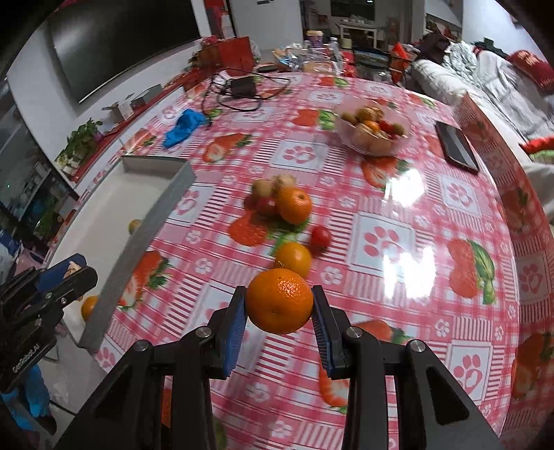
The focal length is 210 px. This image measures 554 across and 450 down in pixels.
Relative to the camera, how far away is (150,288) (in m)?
0.206

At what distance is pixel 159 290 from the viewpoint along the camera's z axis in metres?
0.204

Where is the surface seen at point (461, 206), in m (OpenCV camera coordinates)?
(0.254, -0.042, 0.217)

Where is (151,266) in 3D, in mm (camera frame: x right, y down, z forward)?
(-152, 36, 221)

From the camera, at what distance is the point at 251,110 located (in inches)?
15.29

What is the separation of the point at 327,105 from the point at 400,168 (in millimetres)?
224

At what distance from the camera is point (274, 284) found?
9.9cm

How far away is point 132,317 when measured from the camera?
0.618 ft

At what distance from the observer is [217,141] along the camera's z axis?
1.115 feet

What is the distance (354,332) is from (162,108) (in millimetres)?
2223

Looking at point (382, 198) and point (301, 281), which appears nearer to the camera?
point (301, 281)

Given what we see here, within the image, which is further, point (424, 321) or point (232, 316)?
point (424, 321)

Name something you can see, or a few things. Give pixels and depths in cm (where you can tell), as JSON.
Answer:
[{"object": "dark phone", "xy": [457, 145]}, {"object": "orange mandarin", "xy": [279, 304], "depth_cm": 9.5}, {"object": "small red fruit", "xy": [320, 236], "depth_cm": 19.7}]

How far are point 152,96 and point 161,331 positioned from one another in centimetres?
216.4

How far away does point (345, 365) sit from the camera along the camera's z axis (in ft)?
0.214

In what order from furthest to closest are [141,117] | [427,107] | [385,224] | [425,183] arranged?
1. [141,117]
2. [427,107]
3. [425,183]
4. [385,224]

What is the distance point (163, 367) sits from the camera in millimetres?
61

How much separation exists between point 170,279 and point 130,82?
7.328 ft
